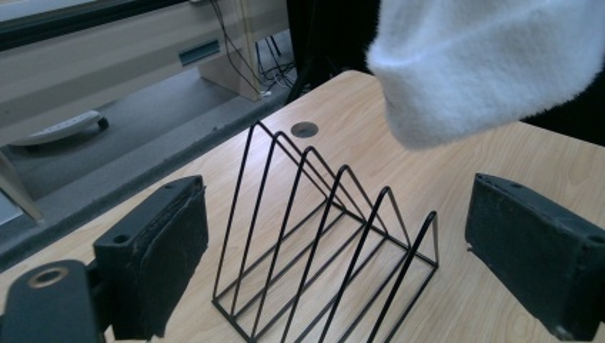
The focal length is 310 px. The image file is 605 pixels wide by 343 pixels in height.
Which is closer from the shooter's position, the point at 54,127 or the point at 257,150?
the point at 257,150

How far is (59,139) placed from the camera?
1.53 m

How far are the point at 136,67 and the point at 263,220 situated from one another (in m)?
1.17

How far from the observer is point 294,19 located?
1599mm

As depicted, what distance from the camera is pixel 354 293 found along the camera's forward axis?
32.5cm

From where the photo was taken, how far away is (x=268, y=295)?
328mm

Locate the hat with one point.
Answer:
[484,57]

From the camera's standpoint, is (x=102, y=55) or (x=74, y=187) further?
(x=74, y=187)

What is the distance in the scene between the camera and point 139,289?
2.50 inches

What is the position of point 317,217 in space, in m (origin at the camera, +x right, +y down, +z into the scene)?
(0.019, 0.059, 0.400)

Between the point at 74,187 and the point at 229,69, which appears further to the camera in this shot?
the point at 229,69

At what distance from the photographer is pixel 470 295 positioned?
0.32 metres

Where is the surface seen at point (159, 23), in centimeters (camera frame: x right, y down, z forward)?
(-58.3, -60.0, 124.7)

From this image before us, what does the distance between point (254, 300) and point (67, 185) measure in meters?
1.44

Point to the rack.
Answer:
[321,236]

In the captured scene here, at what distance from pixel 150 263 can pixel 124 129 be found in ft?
6.10

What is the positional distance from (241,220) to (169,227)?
0.34 meters

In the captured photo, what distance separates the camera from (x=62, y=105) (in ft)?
3.69

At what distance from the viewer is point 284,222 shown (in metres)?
0.28
